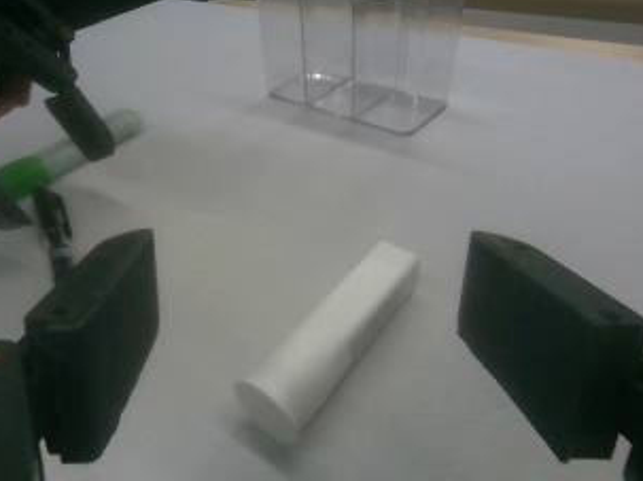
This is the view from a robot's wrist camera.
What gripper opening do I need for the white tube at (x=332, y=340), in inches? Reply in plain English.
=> For the white tube at (x=332, y=340), the width is 0.9in.
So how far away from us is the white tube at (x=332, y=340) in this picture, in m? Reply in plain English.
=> The estimated depth of the white tube at (x=332, y=340) from the camera is 0.160m.
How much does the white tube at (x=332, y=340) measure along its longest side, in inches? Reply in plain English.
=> In real life, the white tube at (x=332, y=340) is about 3.6in long.
